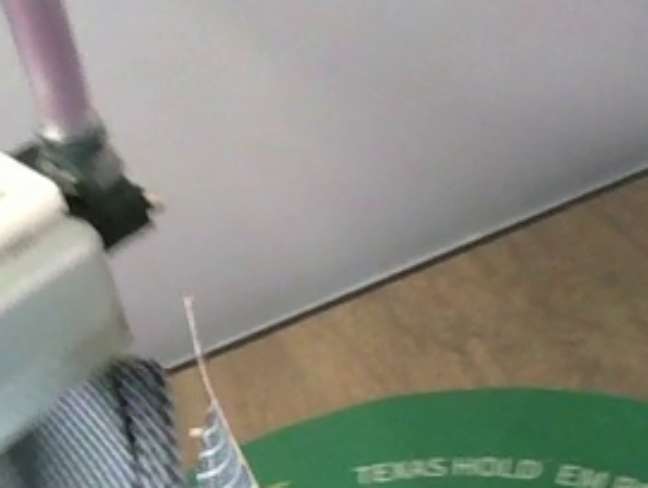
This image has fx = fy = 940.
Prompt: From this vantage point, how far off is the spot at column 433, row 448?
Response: I'd say 44.7 centimetres.

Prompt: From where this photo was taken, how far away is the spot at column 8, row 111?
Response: The camera is 51.8 centimetres from the spot at column 8, row 111.

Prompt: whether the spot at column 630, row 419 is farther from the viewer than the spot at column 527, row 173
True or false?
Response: False.

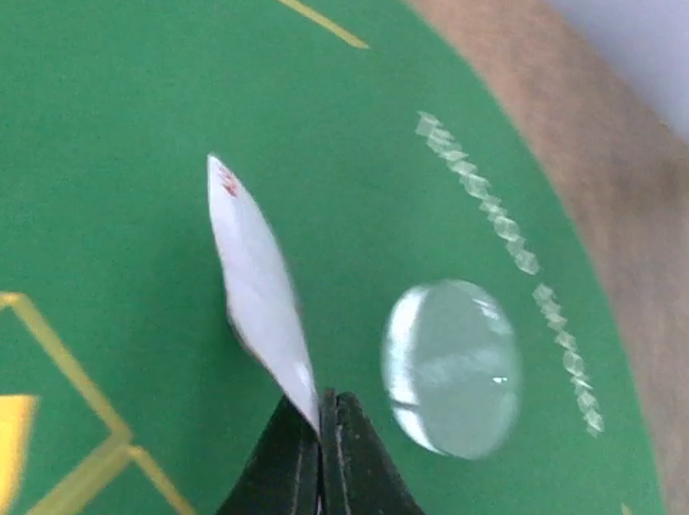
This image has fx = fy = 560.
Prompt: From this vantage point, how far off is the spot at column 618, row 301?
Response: I'd say 30.6 centimetres.

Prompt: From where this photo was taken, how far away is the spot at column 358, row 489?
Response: The camera is 6.6 centimetres from the spot at column 358, row 489.

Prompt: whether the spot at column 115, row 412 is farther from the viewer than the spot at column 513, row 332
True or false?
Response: False.

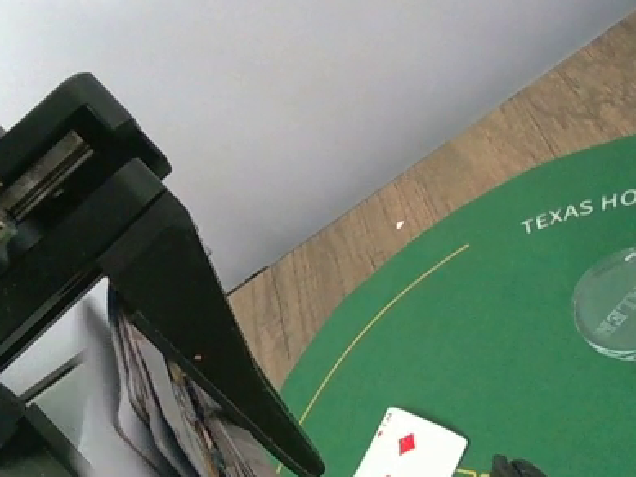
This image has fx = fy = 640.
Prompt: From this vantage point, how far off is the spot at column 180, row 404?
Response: I'd say 12.0 centimetres.

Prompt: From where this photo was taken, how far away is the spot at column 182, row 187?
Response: The camera is 58.8 centimetres from the spot at column 182, row 187.

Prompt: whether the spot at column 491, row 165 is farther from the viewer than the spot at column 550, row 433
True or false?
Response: True.

